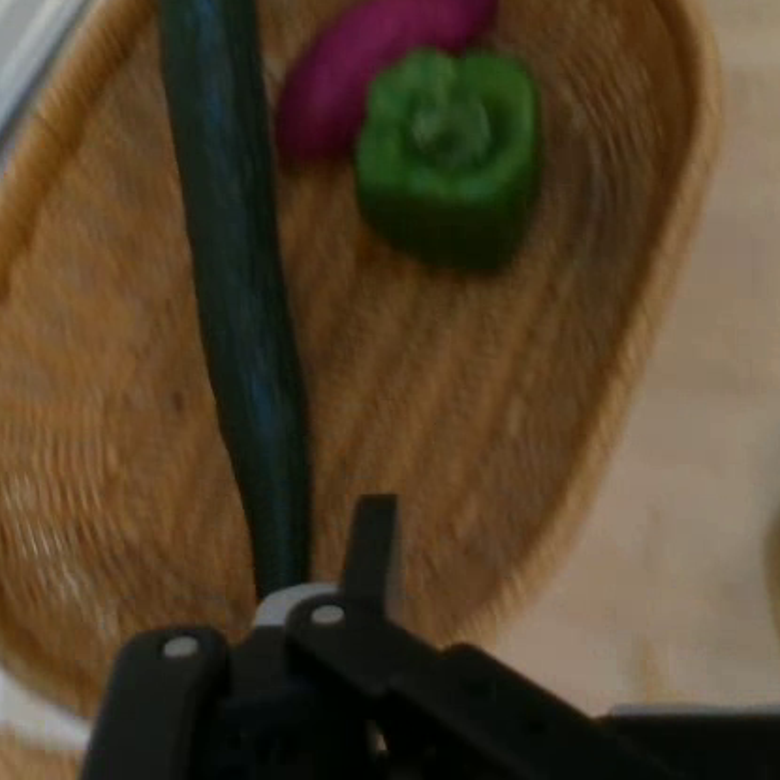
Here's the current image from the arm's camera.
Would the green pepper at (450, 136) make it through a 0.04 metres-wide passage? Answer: Nope.
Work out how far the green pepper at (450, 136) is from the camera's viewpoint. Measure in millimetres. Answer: Roughly 406 millimetres.
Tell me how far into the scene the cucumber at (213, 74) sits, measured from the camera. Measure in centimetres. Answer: Roughly 43.4 centimetres.
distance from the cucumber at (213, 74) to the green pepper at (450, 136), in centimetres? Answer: Roughly 9.8 centimetres.
